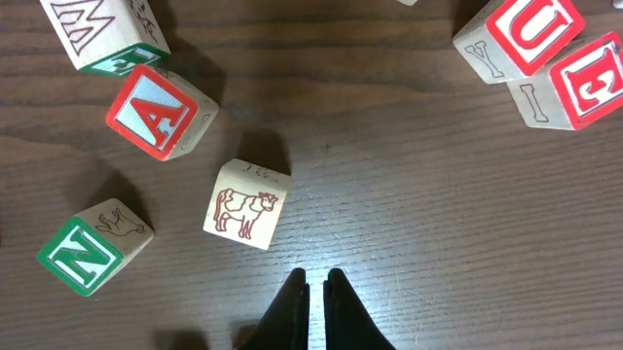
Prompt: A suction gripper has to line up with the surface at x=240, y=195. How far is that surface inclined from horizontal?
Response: ~1°

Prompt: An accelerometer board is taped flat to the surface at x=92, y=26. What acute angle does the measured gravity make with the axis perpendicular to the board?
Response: ~1°

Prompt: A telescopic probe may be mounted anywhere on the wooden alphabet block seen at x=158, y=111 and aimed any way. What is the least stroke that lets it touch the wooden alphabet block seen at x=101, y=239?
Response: ~4 centimeters

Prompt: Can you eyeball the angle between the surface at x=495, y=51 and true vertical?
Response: ~1°

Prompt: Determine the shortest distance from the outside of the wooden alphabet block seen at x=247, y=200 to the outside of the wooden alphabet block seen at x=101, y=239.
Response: ~4 centimeters

